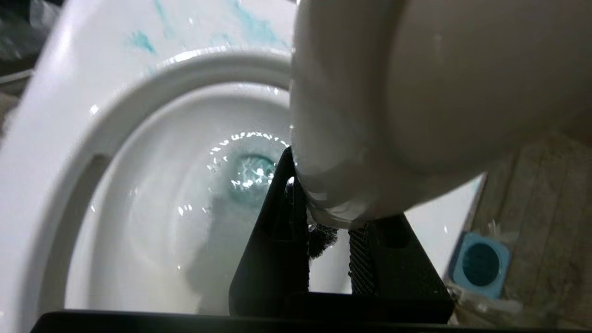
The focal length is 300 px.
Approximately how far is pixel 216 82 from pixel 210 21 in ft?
0.196

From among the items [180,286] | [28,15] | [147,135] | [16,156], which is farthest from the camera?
[28,15]

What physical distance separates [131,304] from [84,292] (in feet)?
0.175

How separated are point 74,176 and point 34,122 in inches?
1.81

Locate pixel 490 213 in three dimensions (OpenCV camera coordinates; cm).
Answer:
(46.1, 11.5, 70.3)

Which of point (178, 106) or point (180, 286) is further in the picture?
point (180, 286)

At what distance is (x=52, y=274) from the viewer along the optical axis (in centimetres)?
23.8

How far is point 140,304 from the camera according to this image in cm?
31.7

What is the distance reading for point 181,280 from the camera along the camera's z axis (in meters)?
0.361

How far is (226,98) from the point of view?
0.322 m

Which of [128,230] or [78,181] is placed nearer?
[78,181]

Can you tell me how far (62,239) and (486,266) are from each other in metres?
0.644

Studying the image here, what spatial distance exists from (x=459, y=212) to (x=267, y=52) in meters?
0.228

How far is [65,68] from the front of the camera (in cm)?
22.5

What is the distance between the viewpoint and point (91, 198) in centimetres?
26.7

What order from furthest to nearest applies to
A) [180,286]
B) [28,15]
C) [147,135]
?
[28,15], [180,286], [147,135]

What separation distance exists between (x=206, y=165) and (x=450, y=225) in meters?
0.282

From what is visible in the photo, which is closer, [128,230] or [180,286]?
[128,230]

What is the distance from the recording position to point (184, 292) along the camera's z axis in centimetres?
35.9

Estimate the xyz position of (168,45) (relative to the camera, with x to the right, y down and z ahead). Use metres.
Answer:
(-0.102, -0.097, 0.241)

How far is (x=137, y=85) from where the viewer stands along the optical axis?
0.235 metres

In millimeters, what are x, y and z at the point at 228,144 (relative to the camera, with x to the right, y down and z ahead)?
(-87, -27, 386)

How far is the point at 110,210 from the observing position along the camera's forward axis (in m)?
0.291
